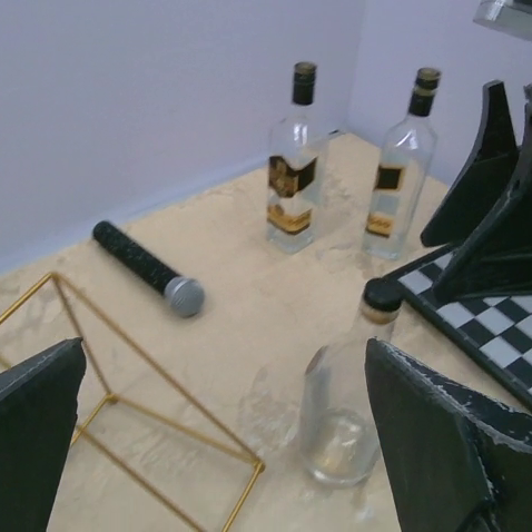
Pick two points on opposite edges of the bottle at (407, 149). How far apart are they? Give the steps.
Actual span ~ 28.0 cm
Opposite edges: (376, 256), (432, 68)
Span in the image = sqrt((432 - 376)**2 + (256 - 68)**2) = 196 px
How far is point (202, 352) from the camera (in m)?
0.614
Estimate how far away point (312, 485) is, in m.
0.494
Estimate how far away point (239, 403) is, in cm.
56.1
